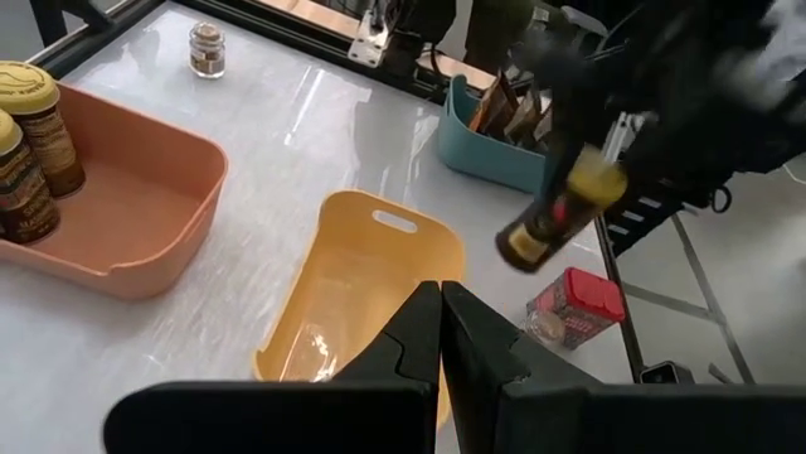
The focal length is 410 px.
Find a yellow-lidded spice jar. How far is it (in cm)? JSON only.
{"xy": [29, 90], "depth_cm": 29.8}
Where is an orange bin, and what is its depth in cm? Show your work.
Position in the image: (121, 246)
Endpoints: (85, 285), (149, 118)
Size in the image = sqrt((149 - 85)^2 + (285 - 118)^2) = 179 px
True size: about 15.2 cm
Distance from the camera = focal length * true size / size in the image = 410 * 15.2 / 179 = 34.8 cm
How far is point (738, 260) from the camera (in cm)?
243.3
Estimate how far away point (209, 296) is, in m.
0.365
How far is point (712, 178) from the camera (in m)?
0.757
